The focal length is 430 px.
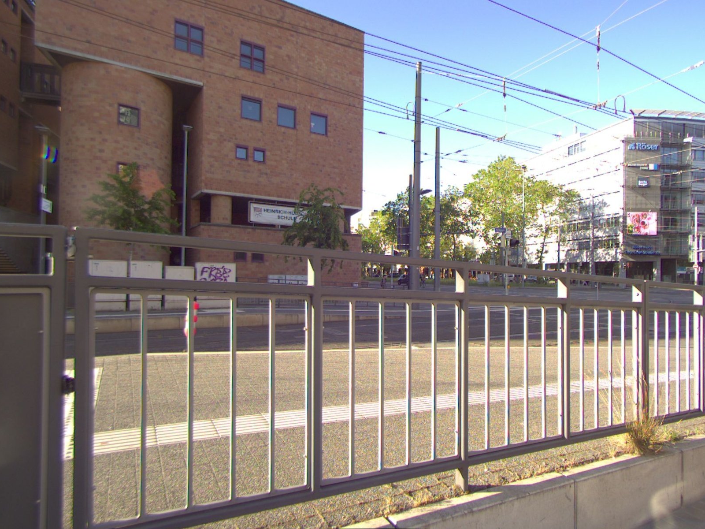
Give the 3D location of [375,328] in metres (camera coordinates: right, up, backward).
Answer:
(0.58, -1.49, -10.54)

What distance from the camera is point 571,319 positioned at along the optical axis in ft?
41.3

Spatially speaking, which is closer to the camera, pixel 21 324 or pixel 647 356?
pixel 647 356

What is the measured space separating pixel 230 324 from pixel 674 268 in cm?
7616

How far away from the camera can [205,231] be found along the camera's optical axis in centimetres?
2868

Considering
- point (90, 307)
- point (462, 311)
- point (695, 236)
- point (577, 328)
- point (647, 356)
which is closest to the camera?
point (647, 356)

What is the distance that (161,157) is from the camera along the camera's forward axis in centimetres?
2855

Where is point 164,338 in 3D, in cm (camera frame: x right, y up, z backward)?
(-362, -138, -861)

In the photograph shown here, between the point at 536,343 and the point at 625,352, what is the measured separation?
1.27 metres

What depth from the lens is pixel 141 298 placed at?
502 inches

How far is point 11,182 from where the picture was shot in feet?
115

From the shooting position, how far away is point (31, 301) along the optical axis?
11.8 metres

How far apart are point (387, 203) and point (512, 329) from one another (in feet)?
202

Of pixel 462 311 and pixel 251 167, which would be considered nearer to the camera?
pixel 462 311

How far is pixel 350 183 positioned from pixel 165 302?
23.0 m

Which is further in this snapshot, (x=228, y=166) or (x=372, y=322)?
(x=228, y=166)

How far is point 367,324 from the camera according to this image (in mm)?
11084

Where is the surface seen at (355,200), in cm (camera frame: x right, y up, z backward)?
(30, 488, -3448)

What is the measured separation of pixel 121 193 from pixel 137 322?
14293mm

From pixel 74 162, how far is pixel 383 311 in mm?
21791

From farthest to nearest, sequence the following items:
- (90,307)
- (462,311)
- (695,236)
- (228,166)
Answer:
(695,236) → (228,166) → (462,311) → (90,307)

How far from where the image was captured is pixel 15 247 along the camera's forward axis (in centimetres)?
2961

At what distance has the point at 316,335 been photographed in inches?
365
